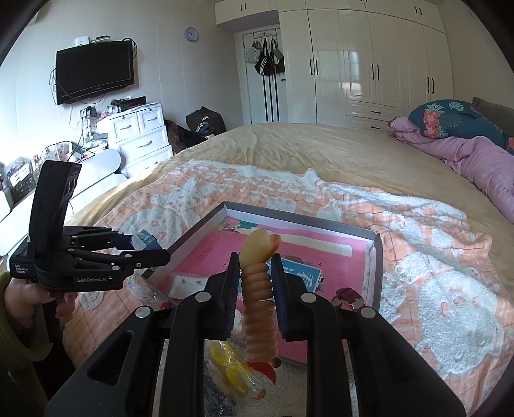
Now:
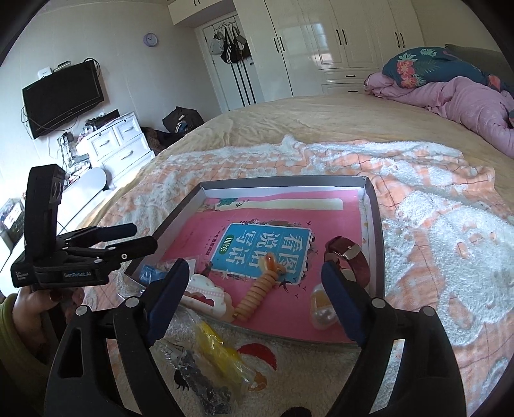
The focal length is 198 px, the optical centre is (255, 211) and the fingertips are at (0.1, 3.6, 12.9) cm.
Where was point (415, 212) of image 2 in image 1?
[412, 270]
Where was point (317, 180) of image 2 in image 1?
[333, 225]
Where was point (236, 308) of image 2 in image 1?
[247, 328]
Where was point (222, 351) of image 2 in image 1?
[236, 364]
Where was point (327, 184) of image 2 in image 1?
[341, 231]
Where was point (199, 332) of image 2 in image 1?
[217, 346]
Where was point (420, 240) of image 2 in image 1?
[410, 295]
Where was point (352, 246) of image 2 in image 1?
[359, 299]
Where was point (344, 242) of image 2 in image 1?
[352, 294]
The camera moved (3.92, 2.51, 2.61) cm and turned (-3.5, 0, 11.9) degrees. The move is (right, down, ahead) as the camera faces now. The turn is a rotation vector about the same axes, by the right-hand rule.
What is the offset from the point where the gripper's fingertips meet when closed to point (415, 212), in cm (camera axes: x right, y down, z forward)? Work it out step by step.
Same point in image 1: (412, 270)
Lens distortion: too large to triangulate
Depth ~ 21.1 cm
Right of the camera ~ 22.7 cm
Down from the camera ~ 0.2 cm
From the fingertips = (right, down, depth) - fingertips = (22.7, 0.2, 21.1) - (0.1, 3.6, 12.9) = (22.6, -3.4, 8.2) cm
Between the fingers? no
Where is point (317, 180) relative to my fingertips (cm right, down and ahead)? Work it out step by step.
Same point in image 1: (333, 225)
Lens distortion: too large to triangulate
Depth ~ 29.0 cm
Right of the camera ~ 9.5 cm
Down from the camera ~ -4.8 cm
From the fingertips = (right, down, depth) - fingertips = (9.5, -4.8, 29.0) - (0.1, 3.6, 12.9) = (9.4, -8.4, 16.1) cm
Between the fingers? no
